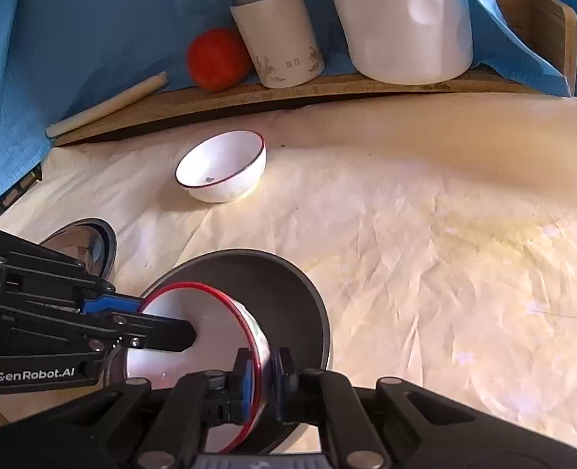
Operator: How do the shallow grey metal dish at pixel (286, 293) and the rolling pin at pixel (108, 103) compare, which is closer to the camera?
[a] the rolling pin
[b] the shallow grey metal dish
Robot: [b] the shallow grey metal dish
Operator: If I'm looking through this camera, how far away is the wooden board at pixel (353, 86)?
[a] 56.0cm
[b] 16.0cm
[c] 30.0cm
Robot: [c] 30.0cm
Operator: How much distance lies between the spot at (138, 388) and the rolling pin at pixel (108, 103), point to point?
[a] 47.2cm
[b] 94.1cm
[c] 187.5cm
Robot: [a] 47.2cm
